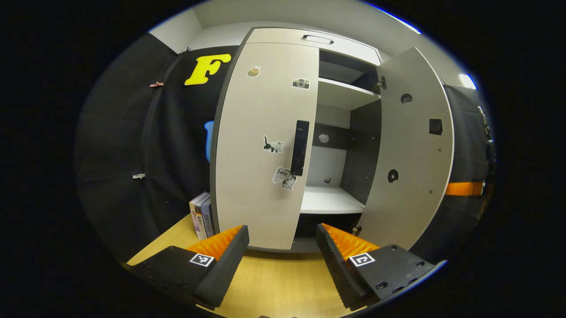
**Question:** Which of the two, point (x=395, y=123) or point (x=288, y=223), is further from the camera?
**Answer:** point (x=288, y=223)

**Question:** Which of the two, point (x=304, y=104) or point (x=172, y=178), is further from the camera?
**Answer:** point (x=172, y=178)

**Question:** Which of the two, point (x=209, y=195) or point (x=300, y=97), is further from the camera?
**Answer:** point (x=209, y=195)

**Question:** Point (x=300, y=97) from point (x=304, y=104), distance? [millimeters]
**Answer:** roughly 24 millimeters

